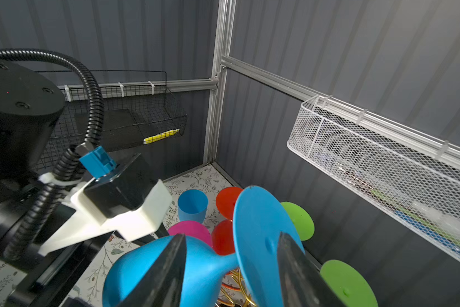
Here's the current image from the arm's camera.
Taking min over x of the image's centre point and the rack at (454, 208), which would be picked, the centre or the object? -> the centre
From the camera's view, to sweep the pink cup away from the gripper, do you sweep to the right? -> no
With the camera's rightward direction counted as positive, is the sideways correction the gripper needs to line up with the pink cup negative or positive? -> negative
